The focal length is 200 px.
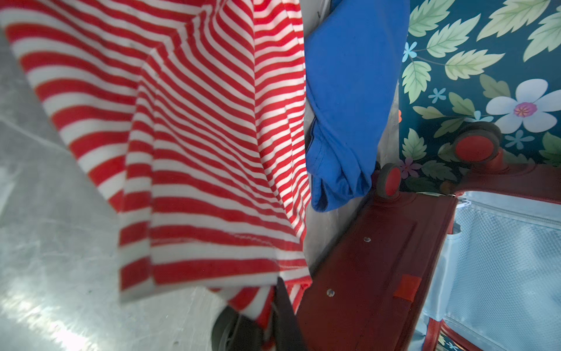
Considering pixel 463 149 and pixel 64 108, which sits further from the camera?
pixel 463 149

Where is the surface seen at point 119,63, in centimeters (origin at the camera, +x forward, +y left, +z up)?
(10.2, 7.8, 5.5)

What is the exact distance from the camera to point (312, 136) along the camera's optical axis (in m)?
0.23

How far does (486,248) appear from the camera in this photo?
358 millimetres

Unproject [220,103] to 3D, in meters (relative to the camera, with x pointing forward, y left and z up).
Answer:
(0.135, 0.034, 0.048)

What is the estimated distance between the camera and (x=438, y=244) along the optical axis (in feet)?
0.79

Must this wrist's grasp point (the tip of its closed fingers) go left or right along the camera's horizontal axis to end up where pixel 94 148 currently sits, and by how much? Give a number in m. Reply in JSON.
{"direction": "left", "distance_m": 0.073}

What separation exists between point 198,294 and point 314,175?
0.16 metres

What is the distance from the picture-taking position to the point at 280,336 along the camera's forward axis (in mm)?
61

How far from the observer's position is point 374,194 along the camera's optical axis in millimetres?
373

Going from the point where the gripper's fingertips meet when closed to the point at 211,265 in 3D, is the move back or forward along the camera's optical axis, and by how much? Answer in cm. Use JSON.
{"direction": "back", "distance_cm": 2.2}

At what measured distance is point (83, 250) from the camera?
11.8cm

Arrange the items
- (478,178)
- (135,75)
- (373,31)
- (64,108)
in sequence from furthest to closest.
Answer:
(478,178) → (373,31) → (135,75) → (64,108)

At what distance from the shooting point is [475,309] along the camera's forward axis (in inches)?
17.41

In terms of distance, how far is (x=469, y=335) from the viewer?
47.2 cm

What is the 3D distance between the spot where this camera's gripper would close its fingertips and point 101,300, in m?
0.12

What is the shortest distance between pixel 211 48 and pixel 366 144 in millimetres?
233

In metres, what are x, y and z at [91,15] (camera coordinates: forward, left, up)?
(0.095, 0.086, 0.074)

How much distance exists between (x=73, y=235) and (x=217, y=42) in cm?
14.2

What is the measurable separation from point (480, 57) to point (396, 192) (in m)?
0.26

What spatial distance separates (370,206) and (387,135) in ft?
0.51

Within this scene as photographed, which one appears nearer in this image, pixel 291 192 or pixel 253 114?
pixel 253 114

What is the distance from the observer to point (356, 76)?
249mm

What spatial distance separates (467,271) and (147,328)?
58.0 cm

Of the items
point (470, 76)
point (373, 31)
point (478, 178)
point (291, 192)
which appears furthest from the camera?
point (470, 76)

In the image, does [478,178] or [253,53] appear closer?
[253,53]

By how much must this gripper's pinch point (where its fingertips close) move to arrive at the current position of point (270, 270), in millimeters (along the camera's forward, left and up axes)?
(-12, -1, 14)
